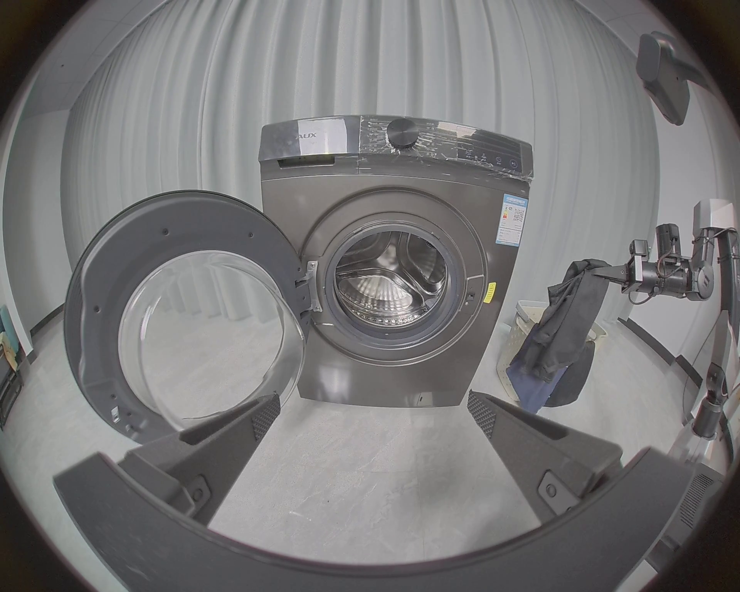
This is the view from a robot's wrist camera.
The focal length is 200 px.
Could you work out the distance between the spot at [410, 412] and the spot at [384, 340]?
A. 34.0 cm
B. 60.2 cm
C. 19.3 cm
A
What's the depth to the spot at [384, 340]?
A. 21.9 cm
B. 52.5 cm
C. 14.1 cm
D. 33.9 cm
B
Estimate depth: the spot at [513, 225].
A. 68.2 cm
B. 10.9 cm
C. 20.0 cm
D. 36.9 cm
D
